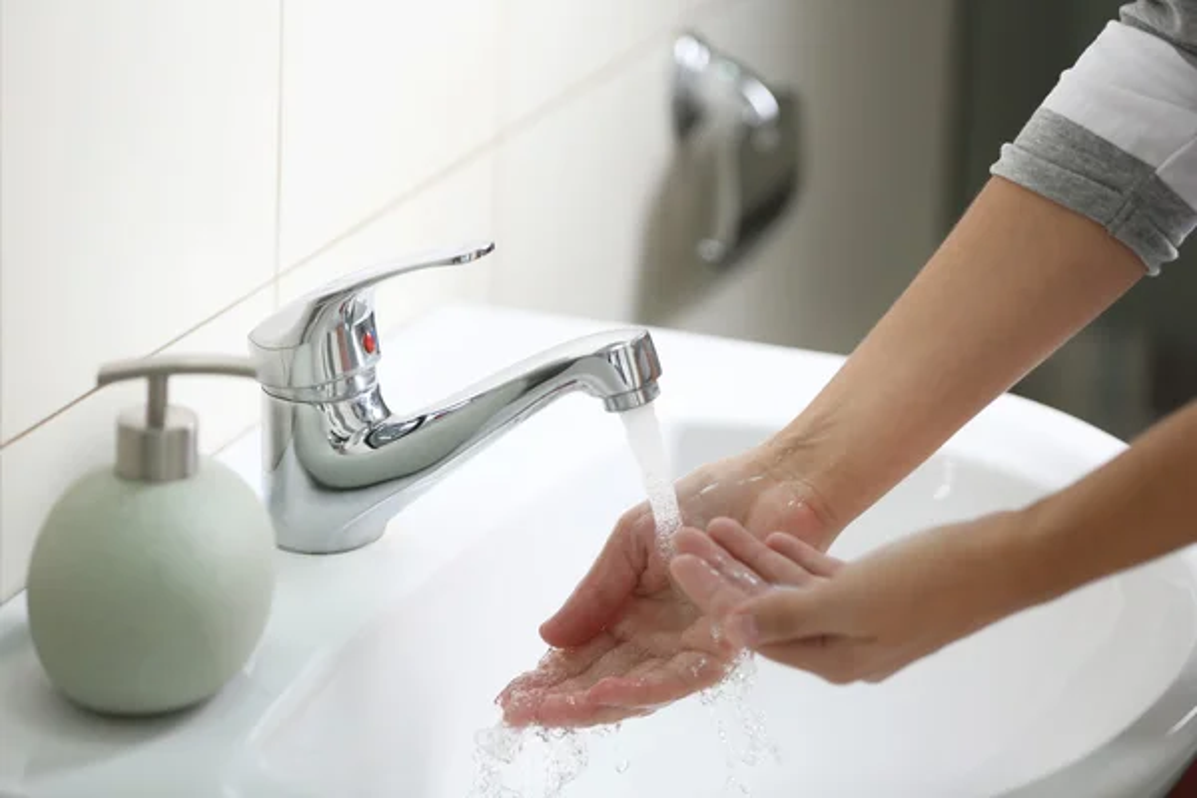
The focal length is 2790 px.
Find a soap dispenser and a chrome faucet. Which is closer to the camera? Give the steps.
Soap dispenser: pixel (152, 561), depth: about 103.0 cm
Chrome faucet: pixel (378, 443), depth: about 115.8 cm
Compare the depths: 103.0 < 115.8
Answer: soap dispenser
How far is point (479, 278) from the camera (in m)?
1.54
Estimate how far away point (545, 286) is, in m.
1.62
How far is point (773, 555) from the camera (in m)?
1.05
